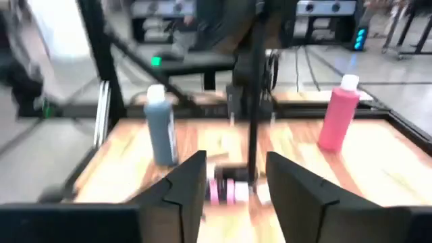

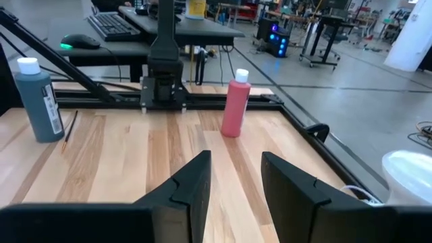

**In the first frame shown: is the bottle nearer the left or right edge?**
Right.

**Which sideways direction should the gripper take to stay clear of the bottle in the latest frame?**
Right.

